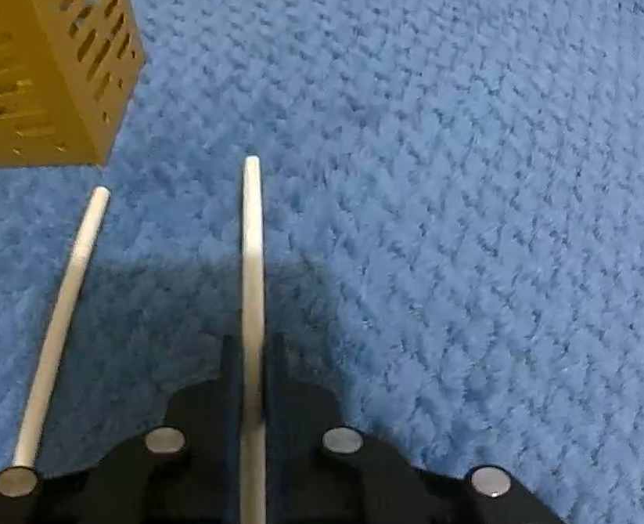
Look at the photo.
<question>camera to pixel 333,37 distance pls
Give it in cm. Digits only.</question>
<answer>22.1</answer>
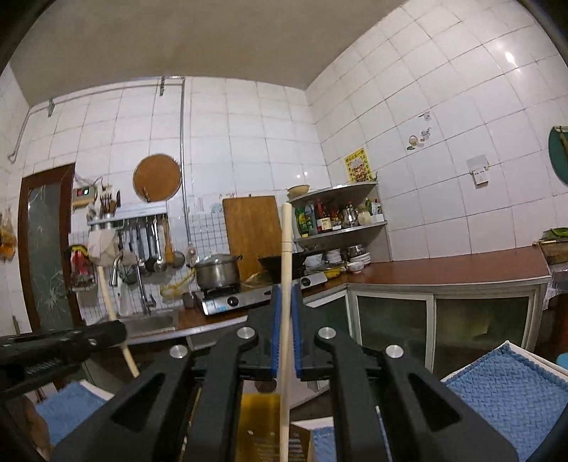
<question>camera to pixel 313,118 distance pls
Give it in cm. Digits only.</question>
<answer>213.2</answer>
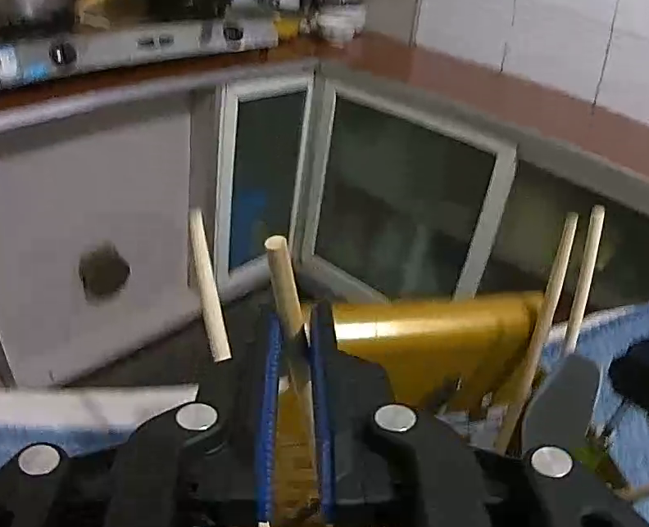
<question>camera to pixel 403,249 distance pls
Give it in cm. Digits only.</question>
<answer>132.4</answer>
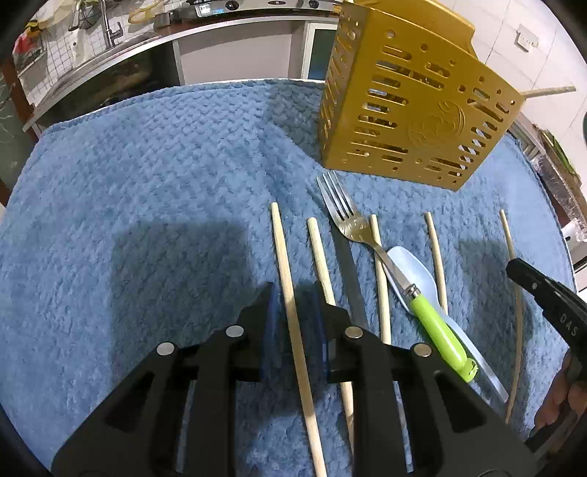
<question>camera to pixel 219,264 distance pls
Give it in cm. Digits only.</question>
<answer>13.2</answer>
